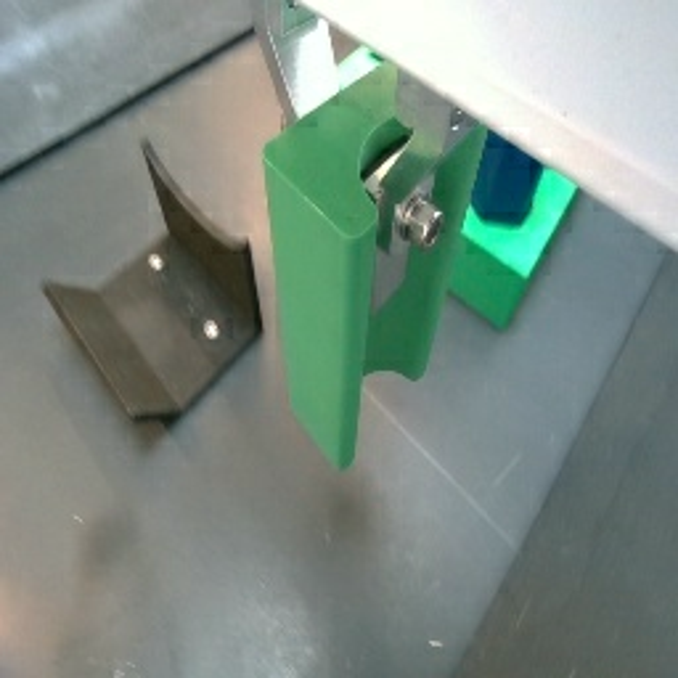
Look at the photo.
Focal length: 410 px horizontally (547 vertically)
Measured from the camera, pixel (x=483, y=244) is 297 mm away.
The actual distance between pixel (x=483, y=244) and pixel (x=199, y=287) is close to 220 mm.
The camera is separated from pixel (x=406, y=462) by 277 mm.
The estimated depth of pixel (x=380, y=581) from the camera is 245 mm.
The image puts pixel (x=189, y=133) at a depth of 436 mm.
